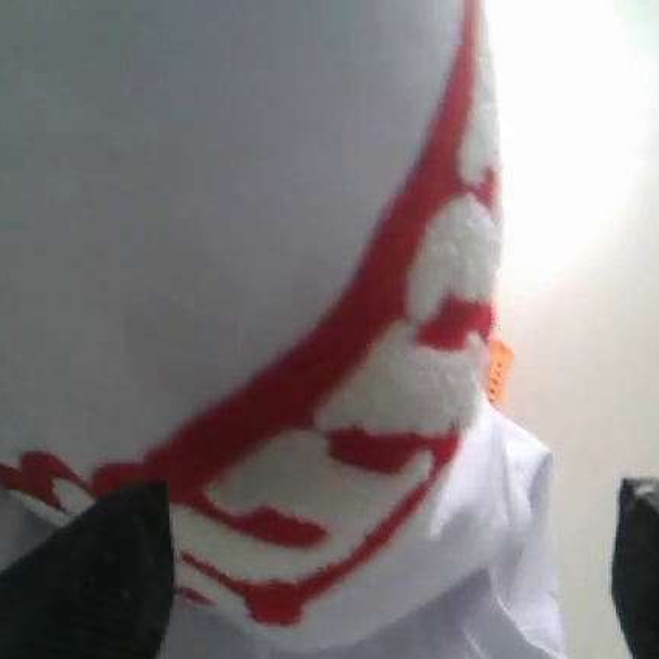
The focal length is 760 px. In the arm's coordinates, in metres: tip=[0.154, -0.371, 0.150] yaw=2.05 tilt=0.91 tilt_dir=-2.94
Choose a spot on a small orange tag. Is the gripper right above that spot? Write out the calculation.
Small orange tag: at (502, 354)
Going straight down, the gripper lands at: (228, 650)
Error right in the image ≈ 0.112 m
Error up in the image ≈ 0.130 m
Image right, in the arm's axes = (cos(yaw), sin(yaw)) = (cos(2.05), sin(2.05)) = (-0.461, 0.887)
Image up, in the arm's axes = (-sin(yaw), cos(yaw)) = (-0.887, -0.461)
Move = error right · image right + error up · image up = 0.112 · (-0.461, 0.887) + 0.130 · (-0.887, -0.461) = (-0.167, 0.039) m
Goal = tip + move = (0.154, -0.371) + (-0.167, 0.039) = (-0.013, -0.332) m
Distance to move = √((-0.167)² + 0.039²) = 0.171 m
Lined up (within 0.02 m)? 0.171 ≥ 0.02, so no
